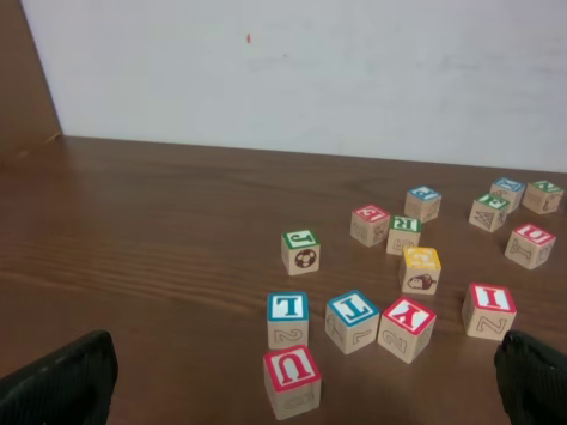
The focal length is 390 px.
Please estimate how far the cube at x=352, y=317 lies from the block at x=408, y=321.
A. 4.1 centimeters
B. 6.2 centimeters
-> A. 4.1 centimeters
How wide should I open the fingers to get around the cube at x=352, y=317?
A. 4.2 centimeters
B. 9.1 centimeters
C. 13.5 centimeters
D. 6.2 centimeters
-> A. 4.2 centimeters
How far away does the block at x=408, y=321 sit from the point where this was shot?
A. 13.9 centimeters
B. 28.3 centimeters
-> B. 28.3 centimeters
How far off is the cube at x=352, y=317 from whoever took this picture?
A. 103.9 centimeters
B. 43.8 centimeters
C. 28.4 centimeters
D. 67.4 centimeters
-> C. 28.4 centimeters
